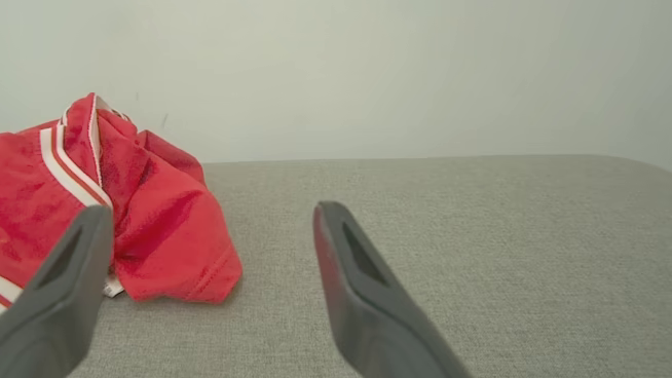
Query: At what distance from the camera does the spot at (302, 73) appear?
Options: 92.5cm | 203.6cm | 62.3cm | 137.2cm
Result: 62.3cm
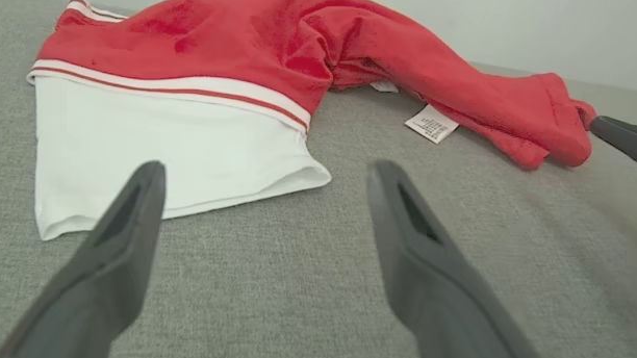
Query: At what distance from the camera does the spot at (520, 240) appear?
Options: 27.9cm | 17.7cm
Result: 27.9cm
